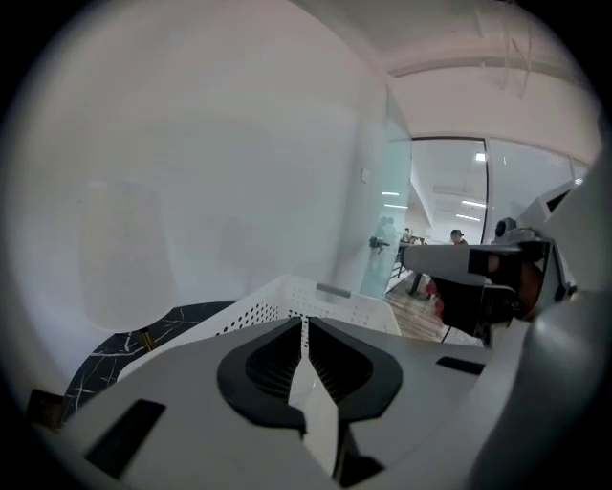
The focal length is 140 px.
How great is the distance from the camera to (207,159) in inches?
14.43

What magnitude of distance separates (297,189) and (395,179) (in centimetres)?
101.6

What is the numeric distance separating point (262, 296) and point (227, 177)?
0.405 meters

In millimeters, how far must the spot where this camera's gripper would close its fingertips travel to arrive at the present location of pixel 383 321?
235

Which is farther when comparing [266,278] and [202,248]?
[266,278]

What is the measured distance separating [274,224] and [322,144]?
47.1 centimetres

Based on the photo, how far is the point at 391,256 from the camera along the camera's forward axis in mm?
1355

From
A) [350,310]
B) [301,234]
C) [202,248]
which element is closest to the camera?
[350,310]

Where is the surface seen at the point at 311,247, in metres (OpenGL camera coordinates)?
(0.024, -0.006, -0.753)

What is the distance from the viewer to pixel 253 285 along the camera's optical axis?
22.96 inches

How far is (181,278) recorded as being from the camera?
39.3 cm

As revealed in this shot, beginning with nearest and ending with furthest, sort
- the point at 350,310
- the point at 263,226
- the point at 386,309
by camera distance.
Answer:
1. the point at 386,309
2. the point at 350,310
3. the point at 263,226

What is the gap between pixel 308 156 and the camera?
1.982ft

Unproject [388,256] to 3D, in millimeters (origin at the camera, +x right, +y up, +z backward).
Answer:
(792, -95, -1284)

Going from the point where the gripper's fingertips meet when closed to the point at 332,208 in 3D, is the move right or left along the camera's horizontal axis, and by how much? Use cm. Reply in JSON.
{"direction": "right", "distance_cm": 13.6}

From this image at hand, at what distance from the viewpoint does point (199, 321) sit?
0.392 m

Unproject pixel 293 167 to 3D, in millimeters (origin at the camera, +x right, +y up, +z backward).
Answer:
(-58, 335, -572)

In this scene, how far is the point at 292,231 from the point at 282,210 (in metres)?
0.108

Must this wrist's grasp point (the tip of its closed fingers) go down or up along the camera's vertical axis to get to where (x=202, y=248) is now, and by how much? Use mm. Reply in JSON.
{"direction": "up", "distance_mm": 46}

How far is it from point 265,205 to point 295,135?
0.341 m

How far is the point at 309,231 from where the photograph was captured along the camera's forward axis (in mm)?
717

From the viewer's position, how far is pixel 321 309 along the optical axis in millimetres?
327

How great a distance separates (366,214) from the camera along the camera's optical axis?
105.2 cm

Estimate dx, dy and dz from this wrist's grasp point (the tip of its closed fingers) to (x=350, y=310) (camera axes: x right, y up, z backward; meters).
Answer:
(0.093, -0.095, -0.198)

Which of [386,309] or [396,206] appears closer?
[386,309]

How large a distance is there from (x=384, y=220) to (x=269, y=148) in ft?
3.201
